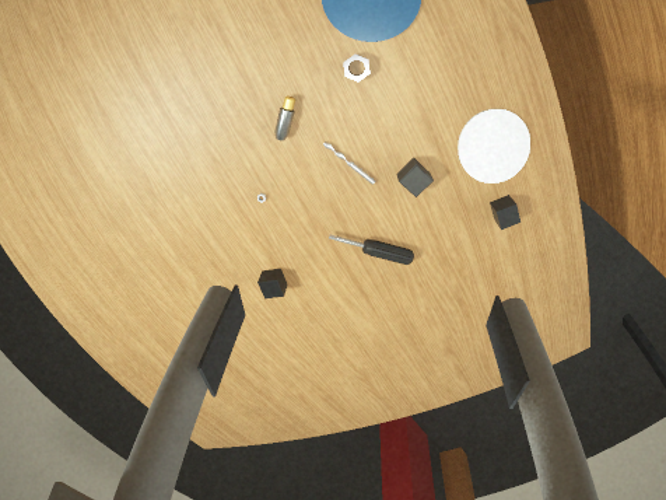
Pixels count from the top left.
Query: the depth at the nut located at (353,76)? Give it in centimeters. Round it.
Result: about 32 centimeters
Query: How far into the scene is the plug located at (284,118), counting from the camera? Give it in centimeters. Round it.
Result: about 35 centimeters
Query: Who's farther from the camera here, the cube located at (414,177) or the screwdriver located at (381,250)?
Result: the screwdriver
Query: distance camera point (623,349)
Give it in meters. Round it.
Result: about 1.76 meters
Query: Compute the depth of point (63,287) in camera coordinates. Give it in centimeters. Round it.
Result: about 56 centimeters
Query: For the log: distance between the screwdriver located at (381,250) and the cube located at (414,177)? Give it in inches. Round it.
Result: about 4 inches
